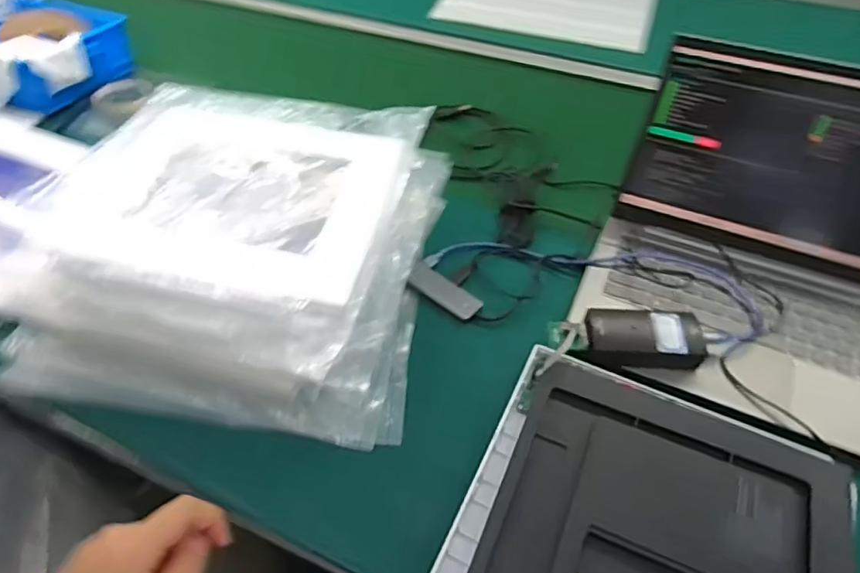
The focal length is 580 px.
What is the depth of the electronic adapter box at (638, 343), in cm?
56.3
